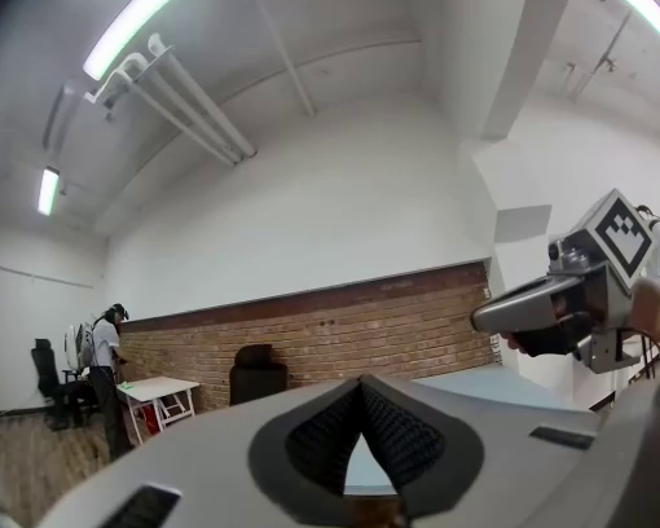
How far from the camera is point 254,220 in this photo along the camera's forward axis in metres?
1.420

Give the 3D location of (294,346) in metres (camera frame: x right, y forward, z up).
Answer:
(-0.248, 1.247, -0.553)

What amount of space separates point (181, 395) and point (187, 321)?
0.671 metres

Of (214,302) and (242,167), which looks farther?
(242,167)

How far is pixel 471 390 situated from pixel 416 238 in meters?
0.850

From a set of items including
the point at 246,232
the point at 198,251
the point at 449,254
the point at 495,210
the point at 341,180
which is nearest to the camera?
the point at 495,210

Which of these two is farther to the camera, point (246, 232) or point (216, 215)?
point (216, 215)

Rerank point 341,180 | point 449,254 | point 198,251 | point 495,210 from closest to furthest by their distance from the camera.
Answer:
point 495,210, point 449,254, point 341,180, point 198,251

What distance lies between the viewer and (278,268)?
126.2 centimetres

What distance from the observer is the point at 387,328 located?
3.616ft

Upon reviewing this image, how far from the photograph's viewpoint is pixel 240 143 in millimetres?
1447

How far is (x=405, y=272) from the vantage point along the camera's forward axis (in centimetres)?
103.2

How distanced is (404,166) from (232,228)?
133.2 cm

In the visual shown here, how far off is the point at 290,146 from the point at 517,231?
5.576ft

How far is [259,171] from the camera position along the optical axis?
1.536 metres

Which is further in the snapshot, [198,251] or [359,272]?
[198,251]

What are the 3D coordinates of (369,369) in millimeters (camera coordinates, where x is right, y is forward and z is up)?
(234, 1069, -643)

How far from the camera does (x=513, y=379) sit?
23.93 inches

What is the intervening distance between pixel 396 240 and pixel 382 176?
452 millimetres

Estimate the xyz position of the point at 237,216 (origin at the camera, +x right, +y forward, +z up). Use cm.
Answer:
(-73.3, 148.6, 38.1)

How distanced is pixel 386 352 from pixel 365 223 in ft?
2.613

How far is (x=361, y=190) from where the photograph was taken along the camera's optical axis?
1217 millimetres

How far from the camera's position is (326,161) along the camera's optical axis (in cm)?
135.6
